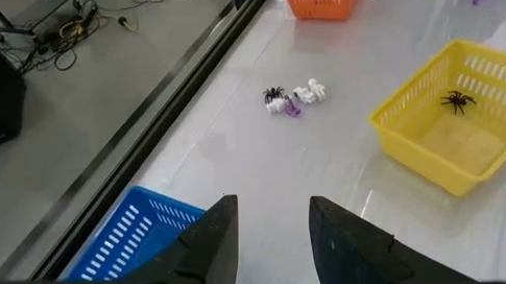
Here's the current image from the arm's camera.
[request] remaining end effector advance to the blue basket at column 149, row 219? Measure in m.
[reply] 0.230 metres along the approach axis.
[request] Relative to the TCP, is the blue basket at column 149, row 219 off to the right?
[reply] no
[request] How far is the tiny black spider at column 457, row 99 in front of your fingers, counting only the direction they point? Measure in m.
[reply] 0.277 metres in the pointing direction.
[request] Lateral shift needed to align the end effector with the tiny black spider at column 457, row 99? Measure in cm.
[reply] Probably 22.7 centimetres right.
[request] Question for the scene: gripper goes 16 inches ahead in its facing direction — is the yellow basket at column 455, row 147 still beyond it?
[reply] no
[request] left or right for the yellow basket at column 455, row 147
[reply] Right, I think.
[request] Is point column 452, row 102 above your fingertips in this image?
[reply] Yes.
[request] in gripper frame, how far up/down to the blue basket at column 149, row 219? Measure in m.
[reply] The TCP, moving up or down in the gripper frame to center on the blue basket at column 149, row 219, needs to go 0.143 metres down.
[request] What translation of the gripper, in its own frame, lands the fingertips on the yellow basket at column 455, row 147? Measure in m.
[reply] It's 0.206 metres right, 0.058 metres down and 0.230 metres forward in the gripper's frame.
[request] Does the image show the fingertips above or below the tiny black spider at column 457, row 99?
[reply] The fingertips appear below the tiny black spider at column 457, row 99 in the image.
